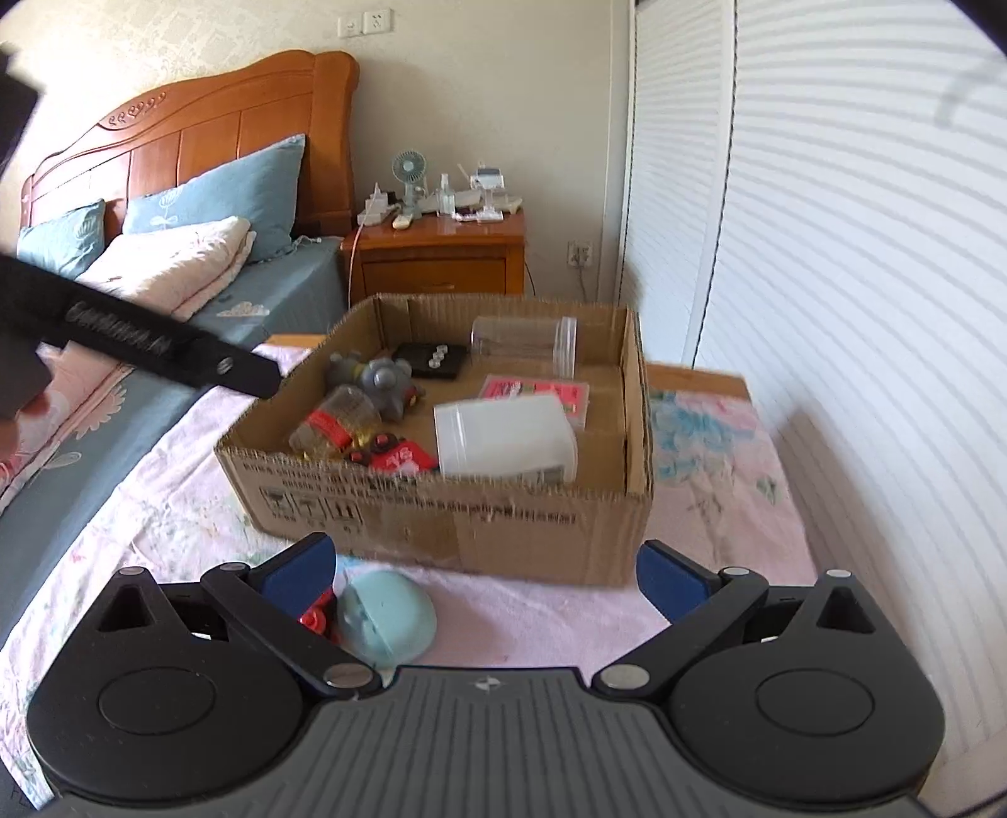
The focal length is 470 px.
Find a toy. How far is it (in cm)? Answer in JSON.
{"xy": [386, 382], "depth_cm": 34.9}
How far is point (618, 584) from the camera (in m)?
0.250
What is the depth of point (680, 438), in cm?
36.3
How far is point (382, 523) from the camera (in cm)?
25.5
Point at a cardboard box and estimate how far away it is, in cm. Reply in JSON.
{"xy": [578, 532], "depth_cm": 22.7}
